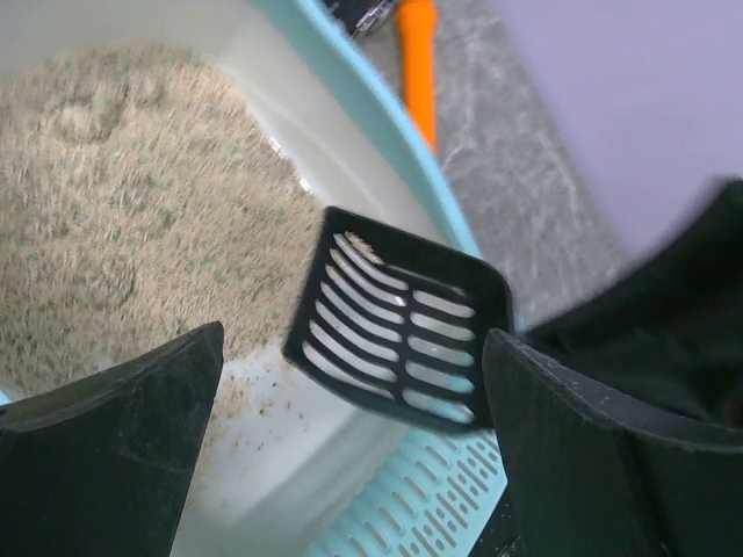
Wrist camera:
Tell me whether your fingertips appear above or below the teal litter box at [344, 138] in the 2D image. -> below
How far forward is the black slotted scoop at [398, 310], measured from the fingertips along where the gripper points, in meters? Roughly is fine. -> ~0.06m
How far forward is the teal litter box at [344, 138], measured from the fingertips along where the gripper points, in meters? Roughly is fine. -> ~0.25m
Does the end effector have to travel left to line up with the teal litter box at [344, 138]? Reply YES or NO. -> YES
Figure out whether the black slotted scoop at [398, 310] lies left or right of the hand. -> right
